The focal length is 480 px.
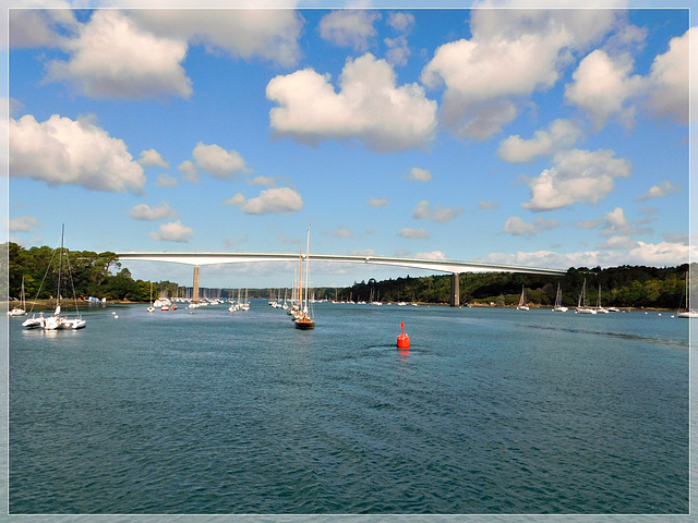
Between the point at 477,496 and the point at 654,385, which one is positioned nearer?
the point at 477,496

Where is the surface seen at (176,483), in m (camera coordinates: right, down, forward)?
(-6.21, 7.98, 17.20)

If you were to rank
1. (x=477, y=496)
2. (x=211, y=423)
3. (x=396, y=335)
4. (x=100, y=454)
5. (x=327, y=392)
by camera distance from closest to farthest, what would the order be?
(x=477, y=496) → (x=100, y=454) → (x=211, y=423) → (x=327, y=392) → (x=396, y=335)

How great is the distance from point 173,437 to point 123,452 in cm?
242

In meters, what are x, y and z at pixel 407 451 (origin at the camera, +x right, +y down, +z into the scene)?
(2.53, 8.27, 20.80)

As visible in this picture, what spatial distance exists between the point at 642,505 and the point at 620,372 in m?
30.3

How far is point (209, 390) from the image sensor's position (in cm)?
3222

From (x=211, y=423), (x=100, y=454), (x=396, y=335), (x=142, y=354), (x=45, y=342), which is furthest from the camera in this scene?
(x=396, y=335)

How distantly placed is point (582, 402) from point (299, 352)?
99.6 ft

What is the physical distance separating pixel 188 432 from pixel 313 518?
33.8 feet

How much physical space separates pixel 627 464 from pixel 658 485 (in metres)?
1.83

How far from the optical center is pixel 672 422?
26.7 metres

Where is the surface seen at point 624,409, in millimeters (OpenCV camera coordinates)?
(16753, 8990, 29125)

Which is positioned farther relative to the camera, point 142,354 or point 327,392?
point 142,354

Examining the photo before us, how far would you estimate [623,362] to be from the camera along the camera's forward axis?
49938 millimetres

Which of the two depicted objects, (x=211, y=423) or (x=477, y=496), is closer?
(x=477, y=496)

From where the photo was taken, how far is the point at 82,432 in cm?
2281

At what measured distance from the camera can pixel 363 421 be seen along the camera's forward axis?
25359 mm

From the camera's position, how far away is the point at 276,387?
33.7 m

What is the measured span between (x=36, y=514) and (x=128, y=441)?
6.31 metres

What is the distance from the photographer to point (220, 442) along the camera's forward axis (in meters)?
21.5

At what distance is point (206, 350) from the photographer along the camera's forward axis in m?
54.0

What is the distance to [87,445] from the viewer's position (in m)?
21.0
